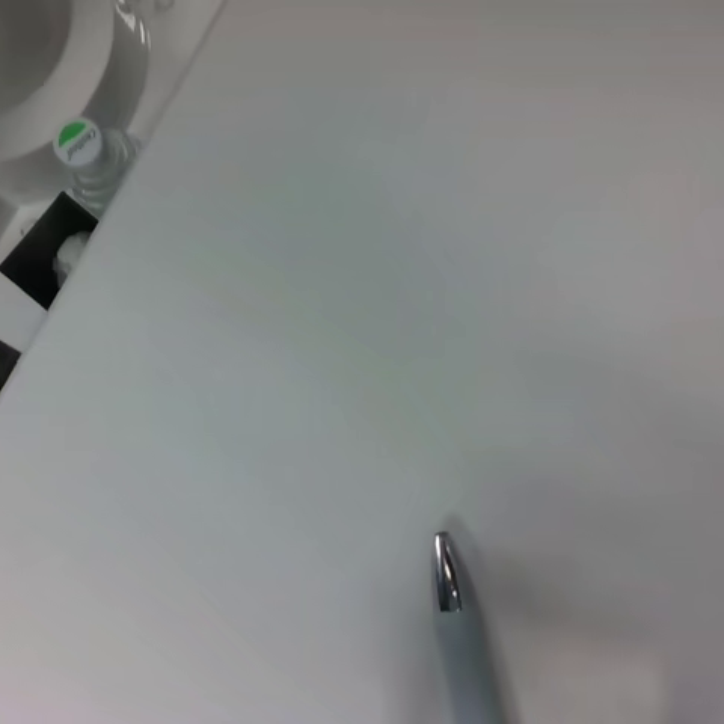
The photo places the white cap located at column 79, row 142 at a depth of 569 mm.
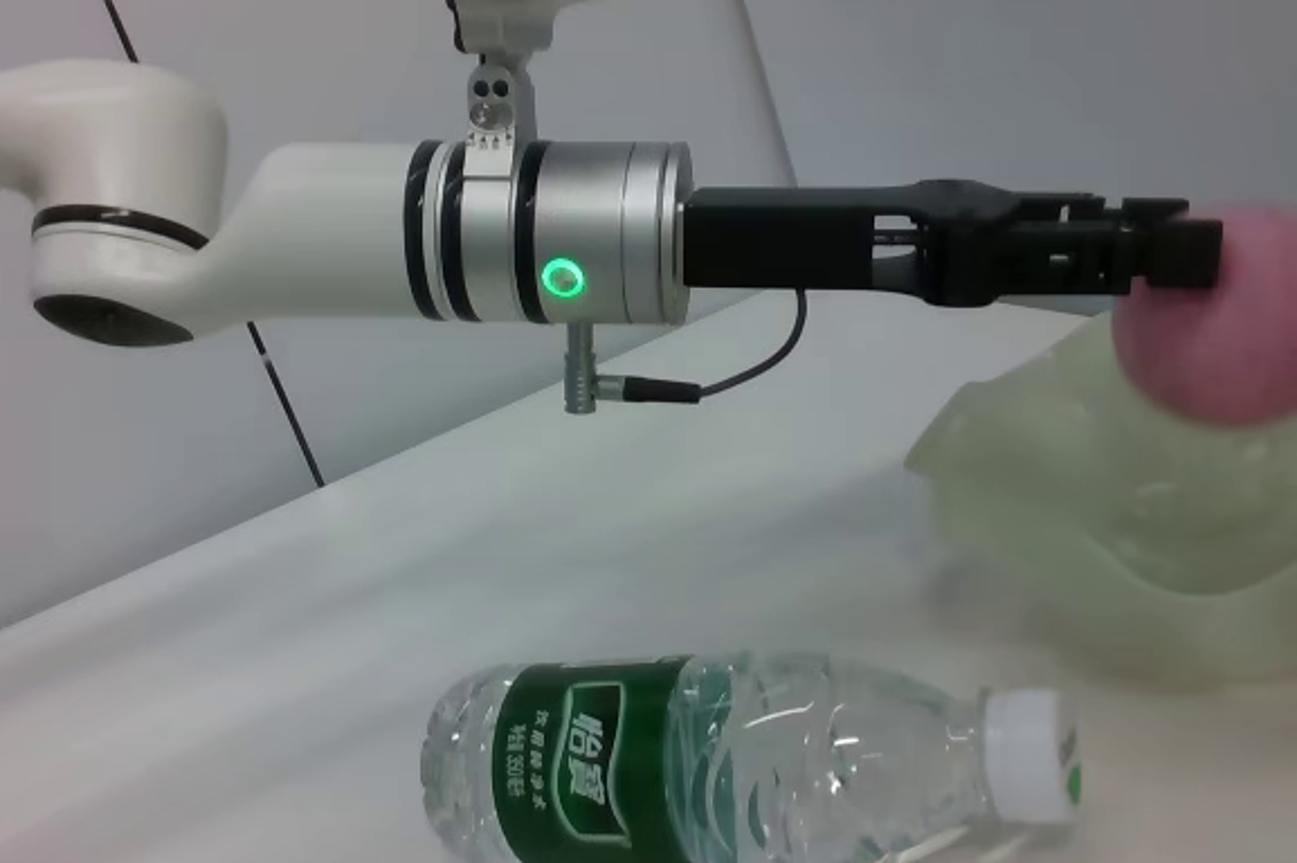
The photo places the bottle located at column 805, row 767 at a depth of 346 mm.
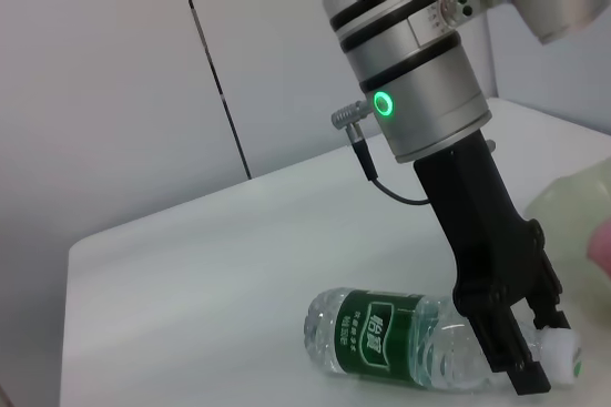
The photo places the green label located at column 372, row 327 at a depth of 432 mm.
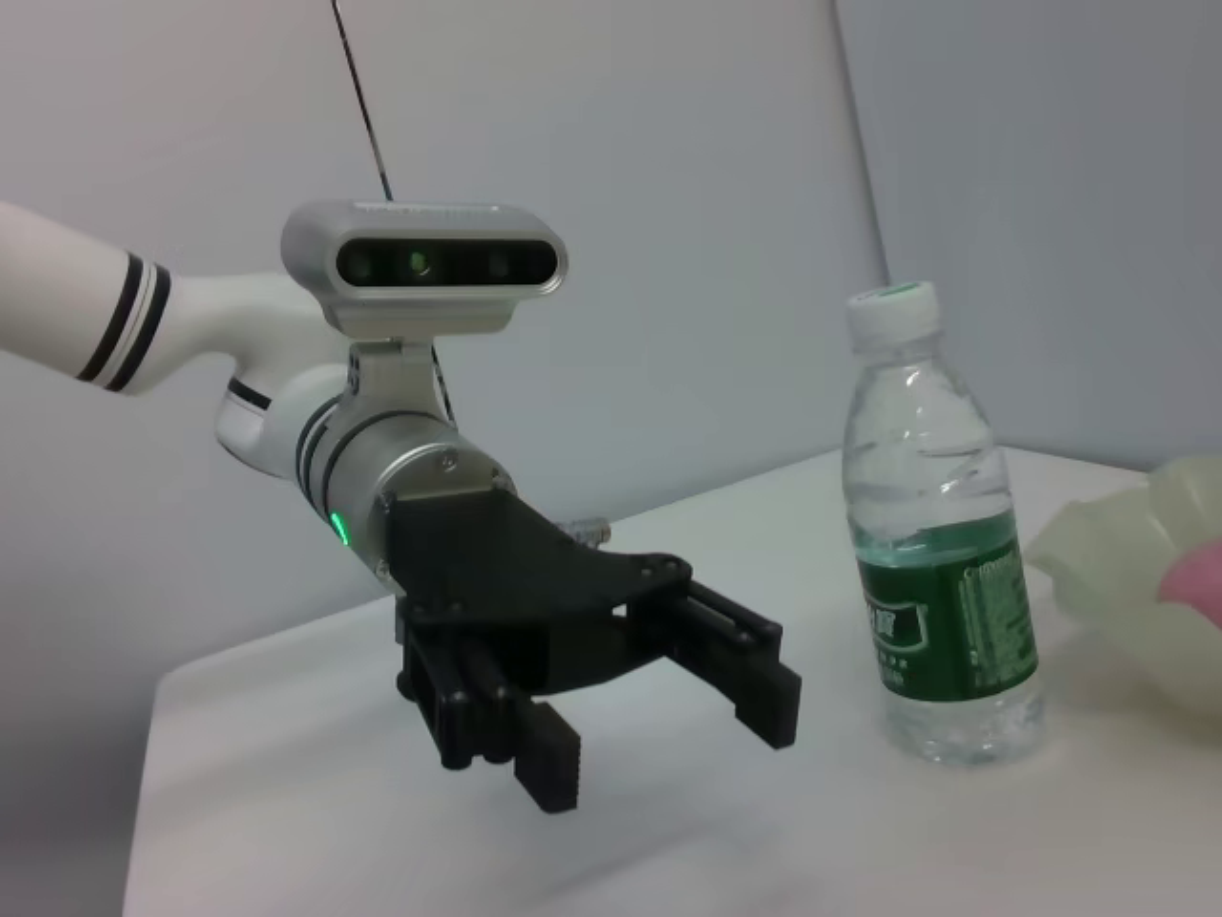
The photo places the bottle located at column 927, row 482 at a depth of 413 mm.
